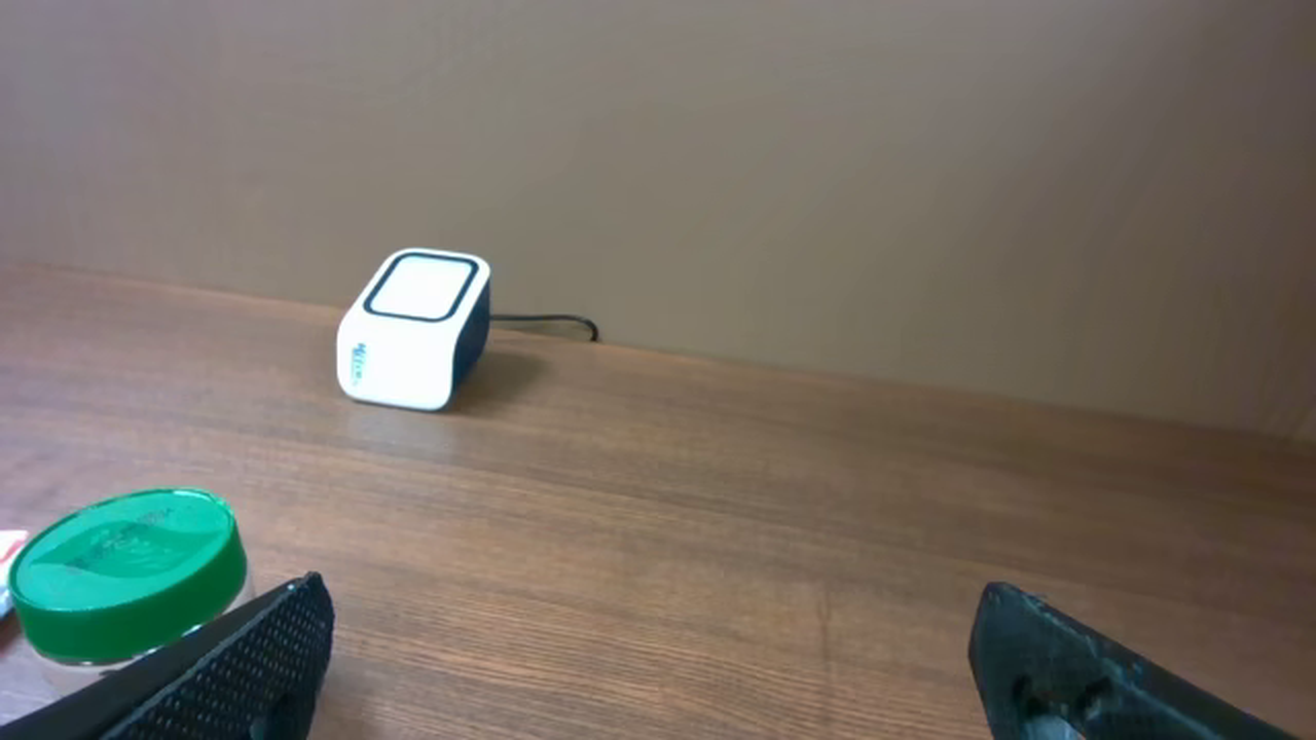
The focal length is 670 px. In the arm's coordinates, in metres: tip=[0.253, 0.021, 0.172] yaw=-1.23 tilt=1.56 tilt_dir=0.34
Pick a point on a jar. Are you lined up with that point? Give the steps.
Jar: at (130, 574)
Spot straight below the gripper: below the picture
Gap right in the picture ≈ -0.167 m
Gap up in the picture ≈ 0.098 m
Picture right, in the arm's axes = (cos(yaw), sin(yaw)) = (cos(-1.23), sin(-1.23)) = (0.334, -0.942)
Picture up, in the arm's axes = (-sin(yaw), cos(yaw)) = (0.942, 0.334)
Move = gap right * picture right + gap up * picture up = -0.167 * (0.334, -0.942) + 0.098 * (0.942, 0.334) = (0.037, 0.190) m
Goal = tip + move = (0.253, 0.021) + (0.037, 0.190) = (0.290, 0.211) m
Length of the move = sqrt(0.037^2 + 0.190^2) = 0.194 m
Lined up (within 0.02 m)? 0.194 >= 0.02, so no
